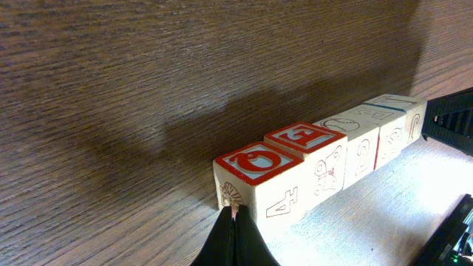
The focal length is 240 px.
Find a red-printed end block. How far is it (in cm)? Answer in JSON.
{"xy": [260, 161], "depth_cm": 10.2}
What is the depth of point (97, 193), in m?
0.086
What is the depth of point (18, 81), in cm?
6.6
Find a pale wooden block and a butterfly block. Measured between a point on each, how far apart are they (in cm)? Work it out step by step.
Pale wooden block: pixel (362, 131), depth ≈ 12.6 cm
Butterfly block: pixel (315, 143), depth ≈ 10.9 cm
Gap across the image ≈ 3.1 cm
Depth gap = 12.6 - 10.9 = 1.7 cm
Straight-line distance = sqrt(gap across the image^2 + depth gap^2) = sqrt(3.1^2 + 1.7^2) = 3.5 cm
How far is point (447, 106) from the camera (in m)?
0.165
